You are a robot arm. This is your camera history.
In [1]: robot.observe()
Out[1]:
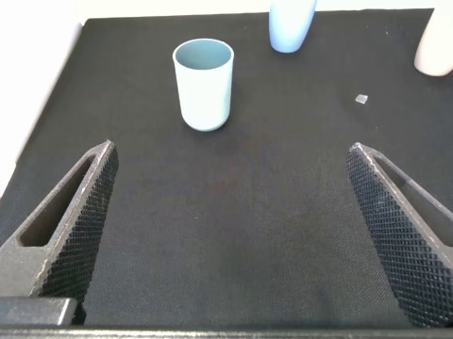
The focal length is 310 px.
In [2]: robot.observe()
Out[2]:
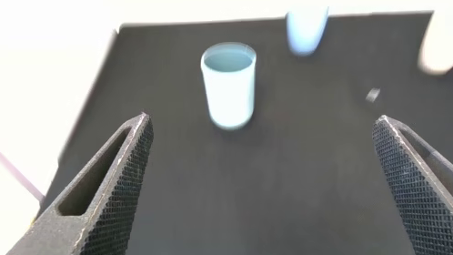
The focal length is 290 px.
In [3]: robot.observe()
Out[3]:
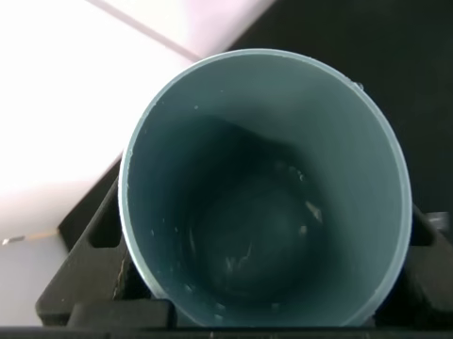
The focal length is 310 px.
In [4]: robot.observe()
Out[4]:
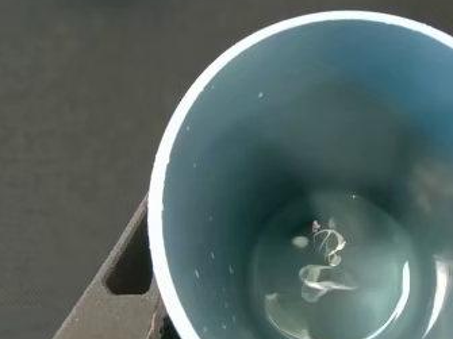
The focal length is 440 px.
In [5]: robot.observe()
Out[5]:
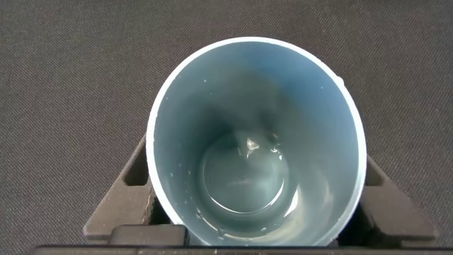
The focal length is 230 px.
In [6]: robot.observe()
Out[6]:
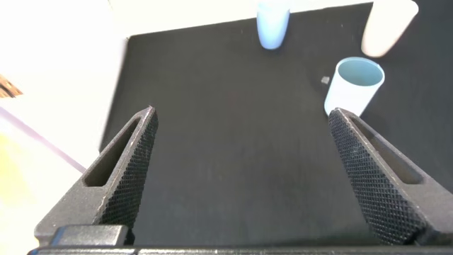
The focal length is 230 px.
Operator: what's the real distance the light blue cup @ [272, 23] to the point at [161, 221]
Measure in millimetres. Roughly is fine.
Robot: The distance is about 457 millimetres.
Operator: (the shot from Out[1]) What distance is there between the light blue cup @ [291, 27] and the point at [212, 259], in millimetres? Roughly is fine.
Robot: I get 397 millimetres.
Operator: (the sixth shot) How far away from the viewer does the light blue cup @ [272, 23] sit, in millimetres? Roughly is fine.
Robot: Around 511 millimetres.
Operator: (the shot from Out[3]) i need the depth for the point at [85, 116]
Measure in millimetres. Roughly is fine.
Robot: I'd estimate 376 millimetres.
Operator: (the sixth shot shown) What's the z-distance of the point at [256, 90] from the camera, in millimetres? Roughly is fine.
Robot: It's 497 millimetres away.
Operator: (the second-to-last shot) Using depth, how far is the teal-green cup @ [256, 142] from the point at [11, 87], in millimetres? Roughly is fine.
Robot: They're about 231 millimetres apart.
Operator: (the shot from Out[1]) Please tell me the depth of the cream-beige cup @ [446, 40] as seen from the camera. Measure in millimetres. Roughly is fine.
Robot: Looks like 454 millimetres.
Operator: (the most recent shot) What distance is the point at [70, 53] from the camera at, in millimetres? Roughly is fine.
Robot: 432 millimetres or so.
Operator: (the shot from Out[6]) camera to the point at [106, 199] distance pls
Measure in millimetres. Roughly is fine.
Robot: It's roughly 73 millimetres from the lens.
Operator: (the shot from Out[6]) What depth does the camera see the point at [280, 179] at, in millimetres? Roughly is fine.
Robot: 367 millimetres.
